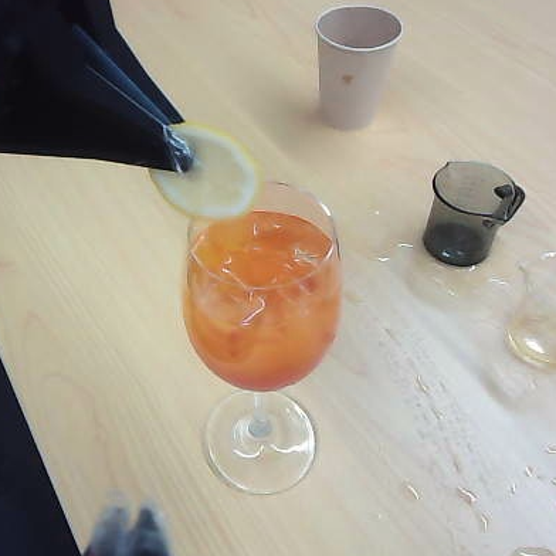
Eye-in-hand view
Prompt: left/right distance from the fingertips to the lemon slice
(Unit: centimetres)
Response: right 1.5

Prompt: Looking down the gripper's axis, how far ahead of the tips is the lemon slice, in centimetres?
Response: 18.2

